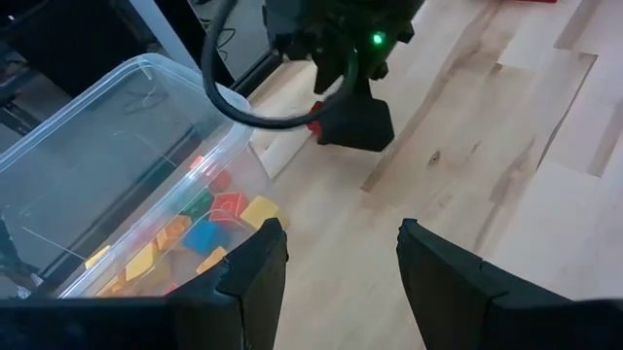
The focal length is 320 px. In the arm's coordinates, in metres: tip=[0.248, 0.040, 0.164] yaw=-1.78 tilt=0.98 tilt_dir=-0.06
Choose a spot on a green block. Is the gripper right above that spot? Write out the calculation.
Green block: at (201, 209)
Spot straight below the gripper: (378, 327)
Error right in the picture ≈ -0.120 m
Error up in the picture ≈ 0.073 m
Picture right, in the arm's axes = (cos(yaw), sin(yaw)) = (cos(-1.78), sin(-1.78)) = (-0.208, -0.978)
Picture up, in the arm's axes = (-sin(yaw), cos(yaw)) = (0.978, -0.208)
Move = error right × picture right + error up × picture up = -0.120 × (-0.208, -0.978) + 0.073 × (0.978, -0.208) = (0.096, 0.102) m
Goal = tip + move = (0.248, 0.040) + (0.096, 0.102) = (0.344, 0.142) m
Distance to move = √(0.096² + 0.102²) = 0.140 m
Lined up (within 0.02 m)? 0.140 ≥ 0.02, so no
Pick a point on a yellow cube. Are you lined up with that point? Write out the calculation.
Yellow cube: at (134, 271)
Spot straight below the gripper: (378, 327)
Error right in the picture ≈ -0.158 m
Error up in the picture ≈ 0.025 m
Picture right, in the arm's axes = (cos(yaw), sin(yaw)) = (cos(-1.78), sin(-1.78)) = (-0.208, -0.978)
Picture up, in the arm's axes = (-sin(yaw), cos(yaw)) = (0.978, -0.208)
Move = error right × picture right + error up × picture up = -0.158 × (-0.208, -0.978) + 0.025 × (0.978, -0.208) = (0.057, 0.149) m
Goal = tip + move = (0.248, 0.040) + (0.057, 0.149) = (0.305, 0.189) m
Distance to move = √(0.057² + 0.149²) = 0.160 m
Lined up (within 0.02 m)? 0.160 ≥ 0.02, so no
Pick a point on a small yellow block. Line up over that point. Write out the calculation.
Small yellow block: at (263, 209)
Spot straight below the gripper: (378, 327)
Error right in the picture ≈ -0.097 m
Error up in the picture ≈ 0.105 m
Picture right, in the arm's axes = (cos(yaw), sin(yaw)) = (cos(-1.78), sin(-1.78)) = (-0.208, -0.978)
Picture up, in the arm's axes = (-sin(yaw), cos(yaw)) = (0.978, -0.208)
Move = error right × picture right + error up × picture up = -0.097 × (-0.208, -0.978) + 0.105 × (0.978, -0.208) = (0.123, 0.073) m
Goal = tip + move = (0.248, 0.040) + (0.123, 0.073) = (0.371, 0.113) m
Distance to move = √(0.123² + 0.073²) = 0.143 m
Lined up to begin with (within 0.02 m)? 0.143 ≥ 0.02, so no
